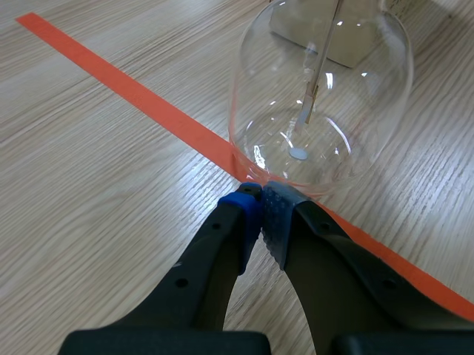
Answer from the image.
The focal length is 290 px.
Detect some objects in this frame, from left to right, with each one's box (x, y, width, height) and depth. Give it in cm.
- orange tape strip: [16, 13, 458, 309], 21.2 cm
- beige box: [270, 0, 145, 67], 26.8 cm

